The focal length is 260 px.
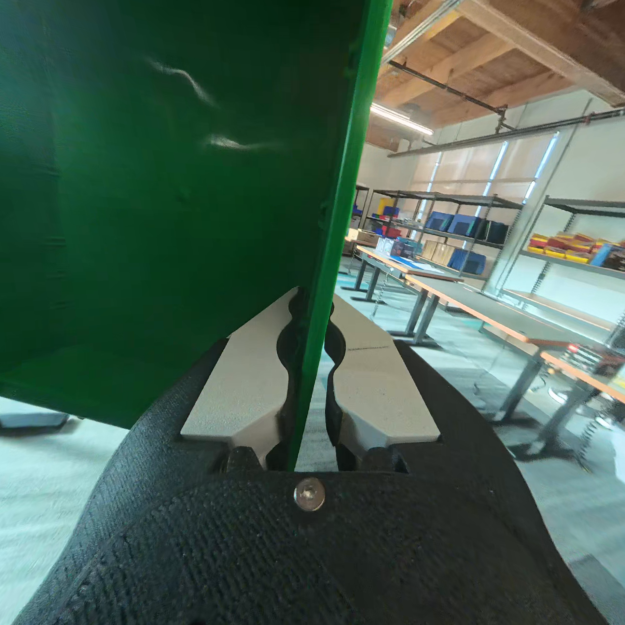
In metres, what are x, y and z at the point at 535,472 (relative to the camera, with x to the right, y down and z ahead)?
(1.318, 0.945, 1.551)

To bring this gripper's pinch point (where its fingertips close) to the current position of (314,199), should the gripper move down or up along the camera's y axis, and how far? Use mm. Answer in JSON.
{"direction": "up", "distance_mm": 55}

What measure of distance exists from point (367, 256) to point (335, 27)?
138.64 inches

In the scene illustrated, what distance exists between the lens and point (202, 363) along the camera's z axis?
0.280ft

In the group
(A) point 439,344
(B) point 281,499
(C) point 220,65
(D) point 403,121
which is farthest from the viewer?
(D) point 403,121

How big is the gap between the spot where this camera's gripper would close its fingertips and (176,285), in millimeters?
98

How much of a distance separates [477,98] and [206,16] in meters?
6.56

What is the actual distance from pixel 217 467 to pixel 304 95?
179 millimetres

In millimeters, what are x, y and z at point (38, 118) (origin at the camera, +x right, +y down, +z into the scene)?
(-160, -113, 153)

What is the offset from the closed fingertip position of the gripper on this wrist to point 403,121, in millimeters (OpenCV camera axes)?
(1295, -2708, 3578)

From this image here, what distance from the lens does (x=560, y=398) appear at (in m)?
2.40

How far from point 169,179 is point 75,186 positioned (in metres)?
0.06

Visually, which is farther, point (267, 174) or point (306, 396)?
point (267, 174)

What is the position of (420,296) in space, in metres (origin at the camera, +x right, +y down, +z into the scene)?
(1.167, -0.175, 2.845)

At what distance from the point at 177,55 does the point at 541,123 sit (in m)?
5.70

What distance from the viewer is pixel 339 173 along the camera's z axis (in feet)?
0.28

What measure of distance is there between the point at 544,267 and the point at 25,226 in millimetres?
4871

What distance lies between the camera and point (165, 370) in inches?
7.55

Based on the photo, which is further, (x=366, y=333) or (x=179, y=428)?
(x=366, y=333)

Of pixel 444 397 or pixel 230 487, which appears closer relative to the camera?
pixel 230 487

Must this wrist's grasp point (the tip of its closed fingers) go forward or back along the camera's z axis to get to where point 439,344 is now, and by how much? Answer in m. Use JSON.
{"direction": "forward", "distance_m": 2.881}

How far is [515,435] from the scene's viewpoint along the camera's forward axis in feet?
5.99

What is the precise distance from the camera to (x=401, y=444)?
0.06m

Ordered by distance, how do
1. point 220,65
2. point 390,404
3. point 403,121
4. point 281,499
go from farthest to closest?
point 403,121 > point 220,65 > point 390,404 > point 281,499

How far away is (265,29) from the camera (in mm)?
139

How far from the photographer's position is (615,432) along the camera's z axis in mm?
2121

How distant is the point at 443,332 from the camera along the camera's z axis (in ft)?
11.17
